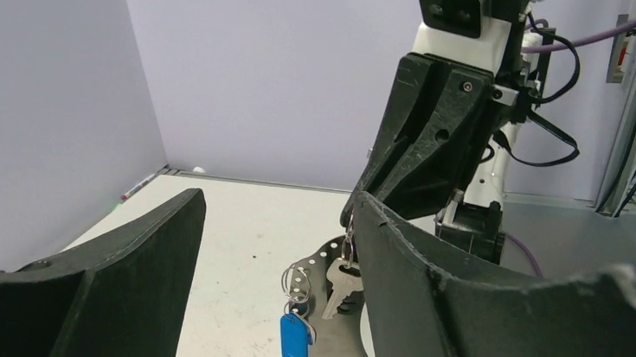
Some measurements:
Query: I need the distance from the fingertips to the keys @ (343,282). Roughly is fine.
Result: 106 mm.
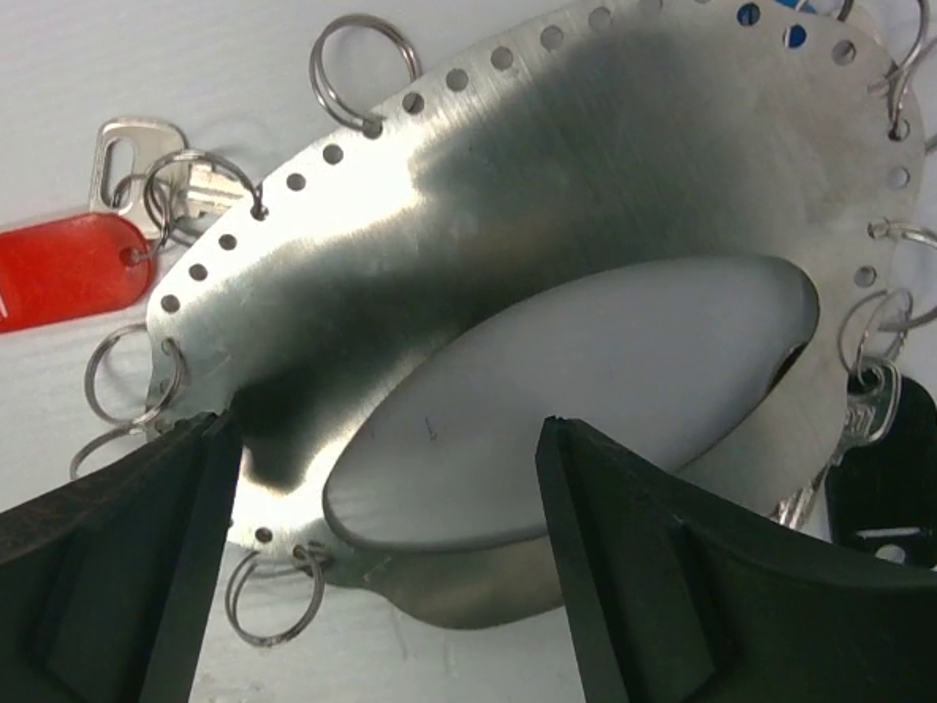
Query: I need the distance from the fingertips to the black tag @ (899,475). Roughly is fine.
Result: 113 mm.
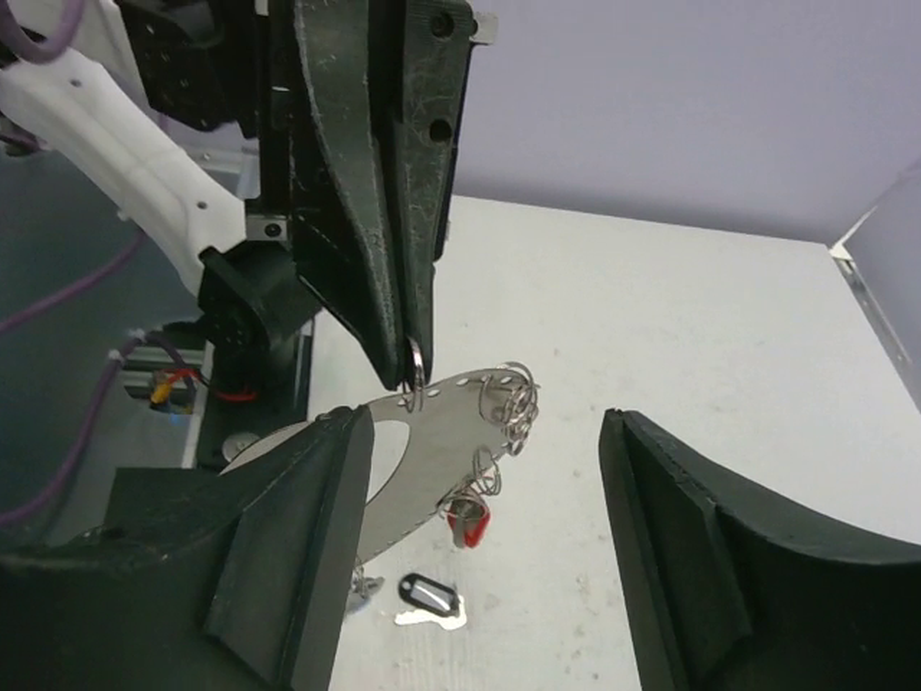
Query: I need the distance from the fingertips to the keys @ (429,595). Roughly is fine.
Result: 365 mm.
